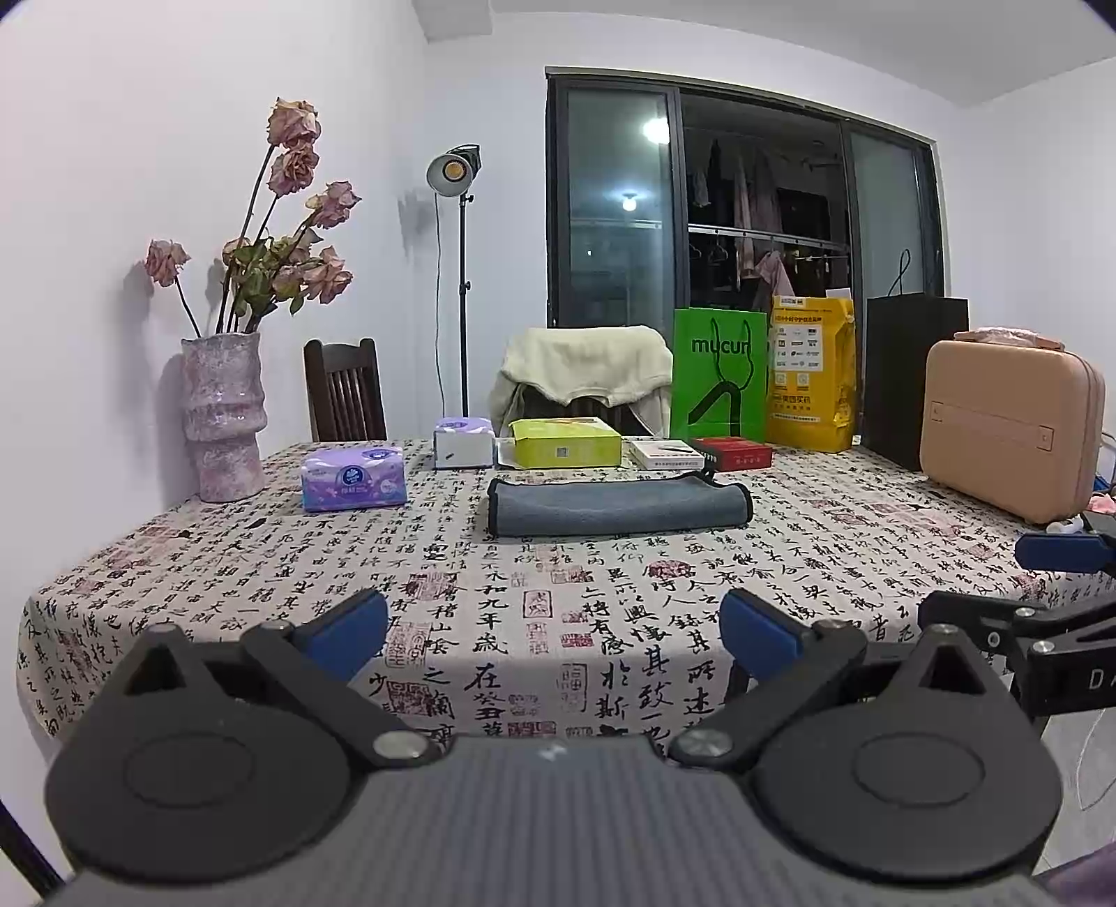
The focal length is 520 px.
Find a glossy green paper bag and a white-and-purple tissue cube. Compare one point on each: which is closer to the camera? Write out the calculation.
Glossy green paper bag: pixel (719, 384), depth ≈ 96.8 cm
White-and-purple tissue cube: pixel (462, 444), depth ≈ 84.4 cm
Depths: 84.4 < 96.8
Closer to the camera: white-and-purple tissue cube
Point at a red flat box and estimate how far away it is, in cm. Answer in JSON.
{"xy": [733, 454], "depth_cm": 82.5}
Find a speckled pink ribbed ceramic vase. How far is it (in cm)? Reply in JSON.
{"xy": [224, 417], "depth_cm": 63.4}
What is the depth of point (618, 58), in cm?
204.4
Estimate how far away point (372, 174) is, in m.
1.518
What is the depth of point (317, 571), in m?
0.461
